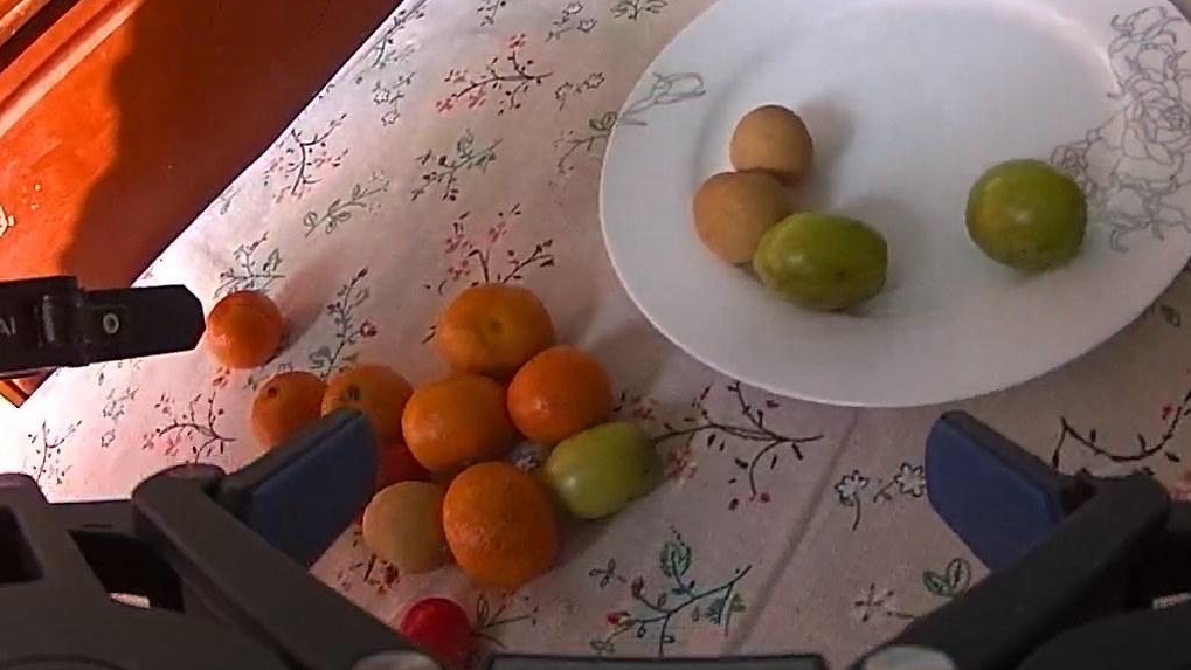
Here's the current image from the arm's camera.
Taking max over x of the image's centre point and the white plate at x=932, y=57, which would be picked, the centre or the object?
The object

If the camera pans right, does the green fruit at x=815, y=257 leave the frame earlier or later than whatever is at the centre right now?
Later

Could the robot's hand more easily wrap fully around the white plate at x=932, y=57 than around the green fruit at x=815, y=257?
No

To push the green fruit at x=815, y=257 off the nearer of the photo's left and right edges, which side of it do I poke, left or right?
Left

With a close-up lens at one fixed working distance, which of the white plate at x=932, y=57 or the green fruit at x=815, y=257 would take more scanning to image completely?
The white plate

